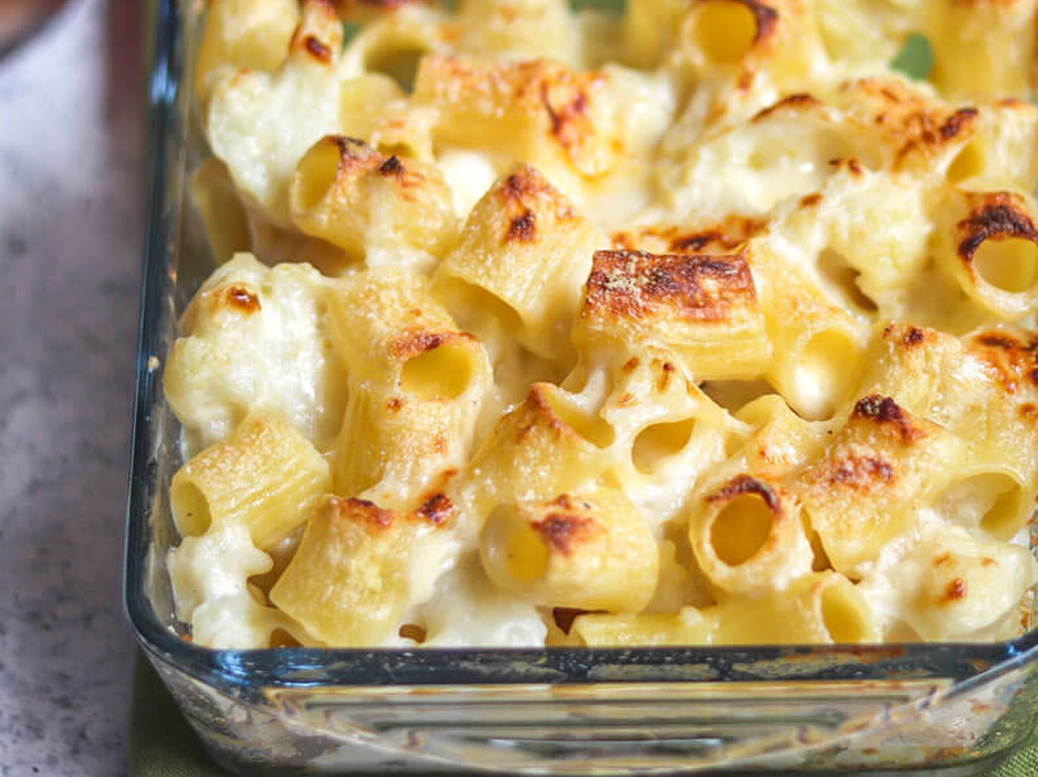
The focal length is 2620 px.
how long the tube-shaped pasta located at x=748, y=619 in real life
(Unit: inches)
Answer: 2.2 inches
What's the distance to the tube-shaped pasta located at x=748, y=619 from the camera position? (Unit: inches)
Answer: 18.7 inches
